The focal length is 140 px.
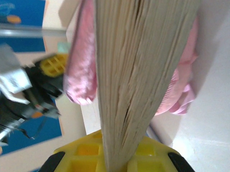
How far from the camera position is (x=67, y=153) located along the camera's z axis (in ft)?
0.206

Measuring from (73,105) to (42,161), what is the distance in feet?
1.122

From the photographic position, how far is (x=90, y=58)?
0.686 ft

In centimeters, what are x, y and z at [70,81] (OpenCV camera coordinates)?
(-7.1, -0.7, 23.0)

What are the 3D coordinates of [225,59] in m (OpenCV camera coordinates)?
(0.170, -0.040, 0.214)

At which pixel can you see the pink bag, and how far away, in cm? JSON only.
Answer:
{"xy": [80, 64], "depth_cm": 21.4}

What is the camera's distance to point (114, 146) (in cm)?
6.0

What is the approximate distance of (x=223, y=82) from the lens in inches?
8.66

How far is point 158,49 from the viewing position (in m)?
0.052

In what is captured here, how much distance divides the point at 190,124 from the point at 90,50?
0.779 ft

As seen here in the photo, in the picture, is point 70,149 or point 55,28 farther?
point 55,28

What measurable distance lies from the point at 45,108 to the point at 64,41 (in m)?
0.806

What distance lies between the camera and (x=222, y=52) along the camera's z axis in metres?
0.216

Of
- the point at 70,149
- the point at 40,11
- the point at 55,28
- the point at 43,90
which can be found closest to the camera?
the point at 70,149

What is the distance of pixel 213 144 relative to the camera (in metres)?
0.247

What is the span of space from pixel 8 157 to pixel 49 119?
25.0cm

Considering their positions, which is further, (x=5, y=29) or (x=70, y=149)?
(x=5, y=29)

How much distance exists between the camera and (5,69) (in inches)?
6.13
